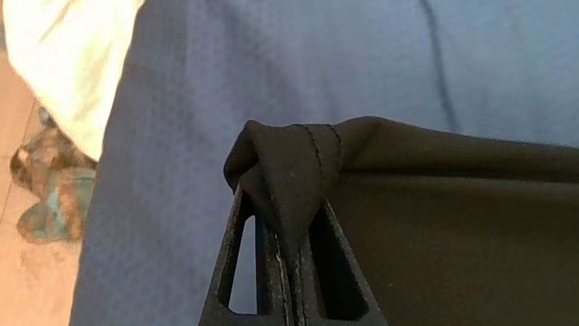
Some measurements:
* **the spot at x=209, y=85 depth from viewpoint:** 26.2 cm
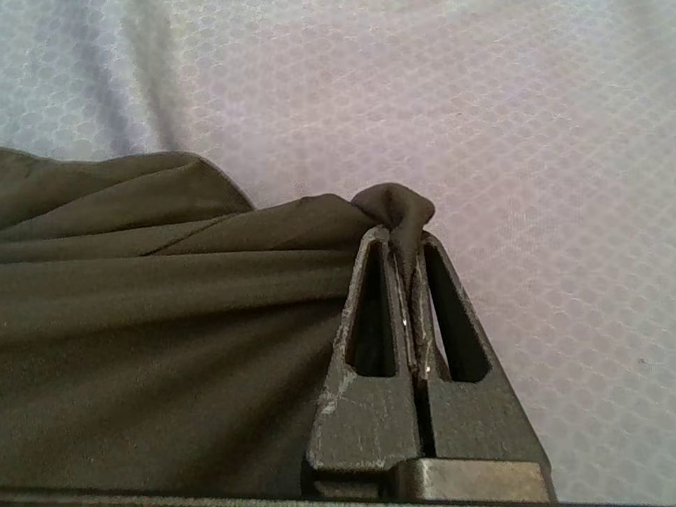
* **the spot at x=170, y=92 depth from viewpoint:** 18.3 cm
